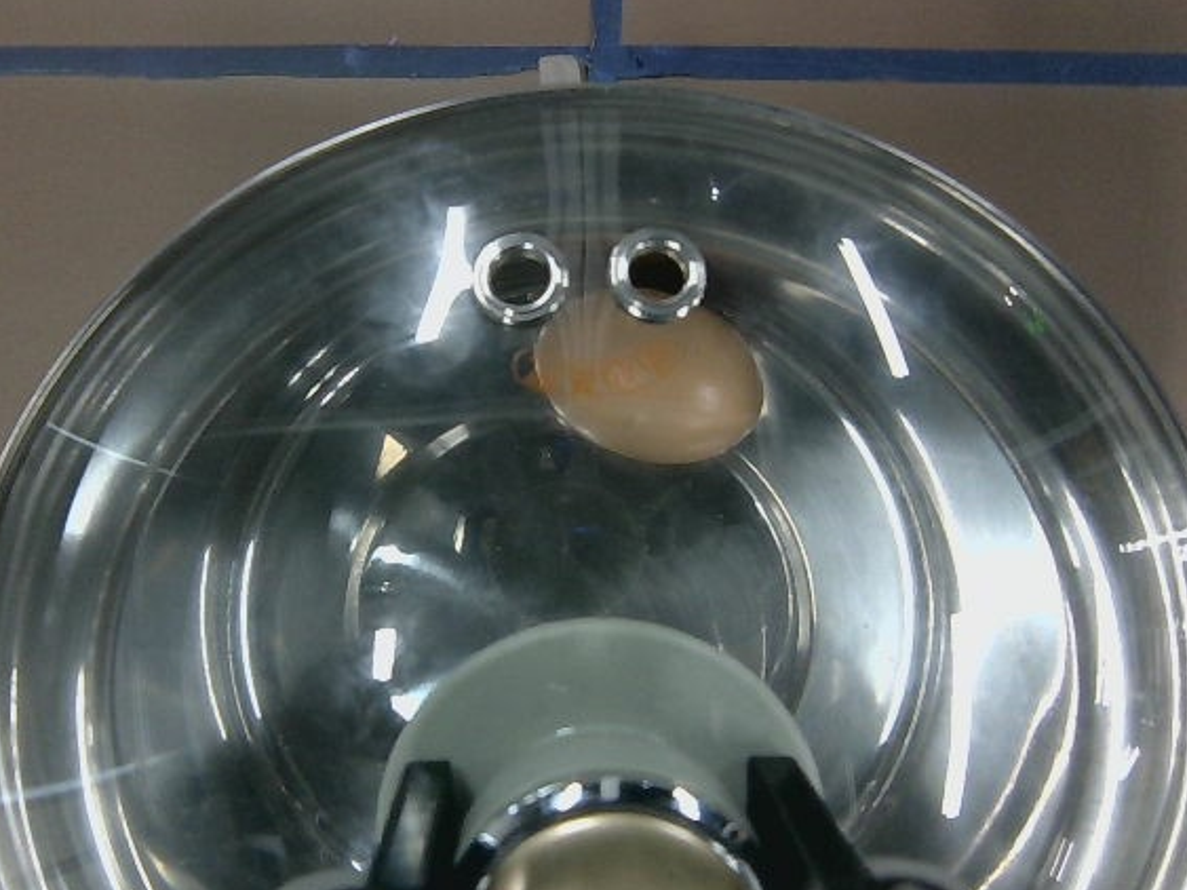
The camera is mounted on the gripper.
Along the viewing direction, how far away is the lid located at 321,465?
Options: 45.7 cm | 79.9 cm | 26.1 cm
26.1 cm
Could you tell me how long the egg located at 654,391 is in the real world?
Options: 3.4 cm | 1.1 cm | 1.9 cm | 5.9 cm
5.9 cm
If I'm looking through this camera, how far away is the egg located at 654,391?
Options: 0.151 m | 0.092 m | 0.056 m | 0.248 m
0.248 m
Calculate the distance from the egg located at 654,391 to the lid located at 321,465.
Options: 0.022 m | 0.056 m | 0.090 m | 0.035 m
0.090 m
